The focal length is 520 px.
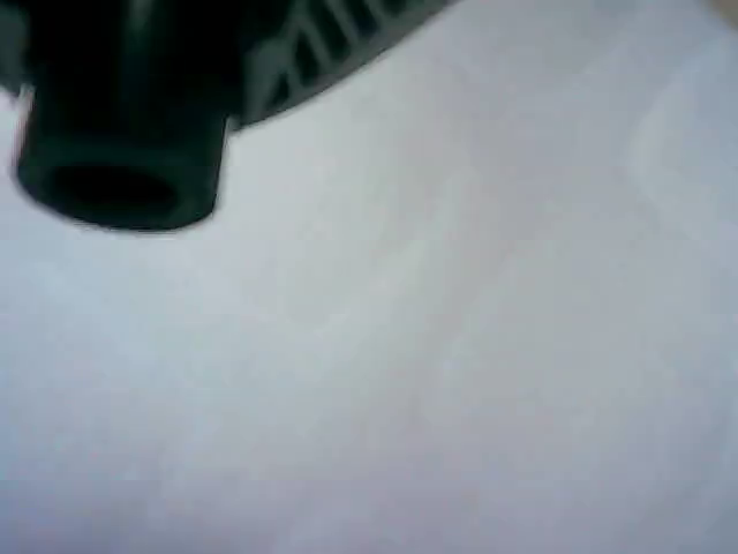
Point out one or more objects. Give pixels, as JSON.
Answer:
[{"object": "matte black hollow sleeve", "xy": [117, 173]}]

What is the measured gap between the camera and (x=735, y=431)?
24.5 centimetres

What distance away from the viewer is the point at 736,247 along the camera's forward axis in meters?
0.22
